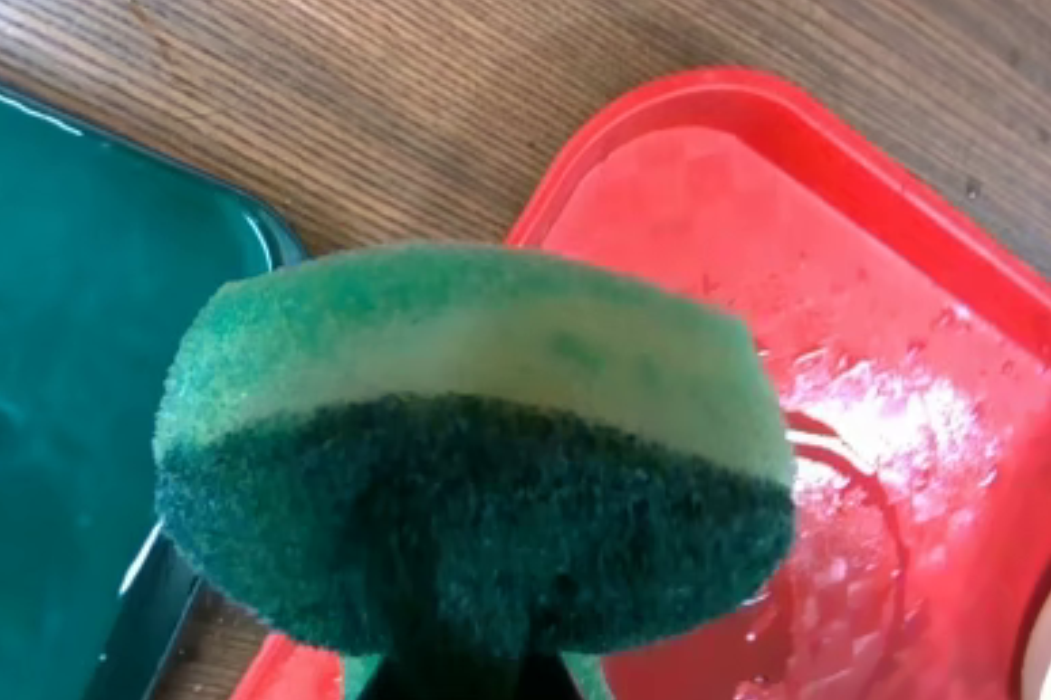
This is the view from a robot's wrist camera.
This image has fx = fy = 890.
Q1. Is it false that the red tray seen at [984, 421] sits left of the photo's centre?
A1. yes

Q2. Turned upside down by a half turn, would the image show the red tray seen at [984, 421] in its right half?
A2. no

